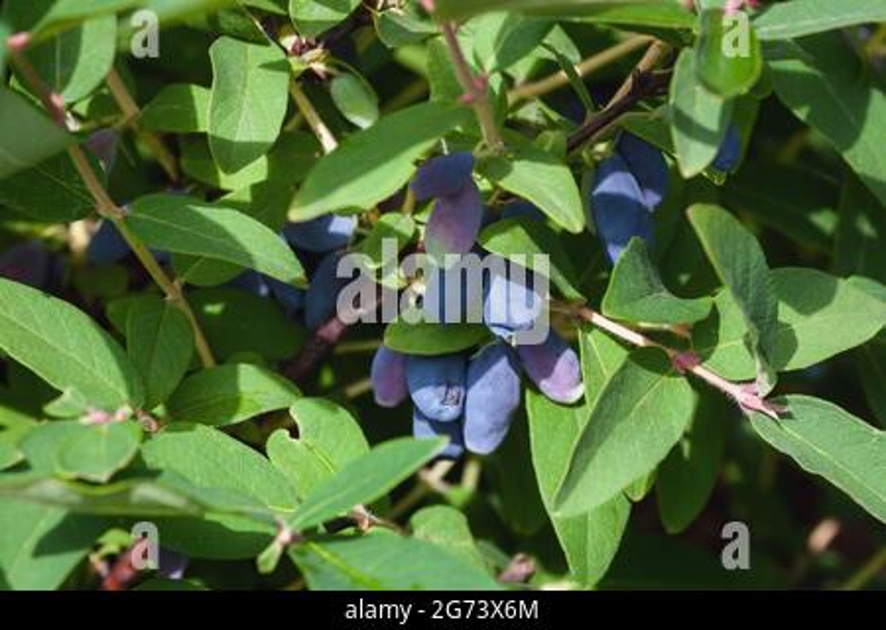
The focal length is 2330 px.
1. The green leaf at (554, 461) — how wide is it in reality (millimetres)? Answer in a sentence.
Width-wise, the green leaf at (554, 461) comes in at 16 millimetres.
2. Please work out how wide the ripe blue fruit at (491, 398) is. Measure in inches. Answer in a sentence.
The real width of the ripe blue fruit at (491, 398) is roughly 0.4 inches.
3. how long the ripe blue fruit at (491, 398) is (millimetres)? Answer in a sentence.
The real-world length of the ripe blue fruit at (491, 398) comes to approximately 20 millimetres.
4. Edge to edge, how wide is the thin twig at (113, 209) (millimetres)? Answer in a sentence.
The width across the thin twig at (113, 209) works out to 3 millimetres.
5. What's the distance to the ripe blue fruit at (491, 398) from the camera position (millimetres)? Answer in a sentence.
The estimated depth of the ripe blue fruit at (491, 398) from the camera is 406 millimetres.
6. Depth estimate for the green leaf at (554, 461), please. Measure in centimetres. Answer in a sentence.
From the viewpoint of this photo, the green leaf at (554, 461) is 40.6 centimetres away.
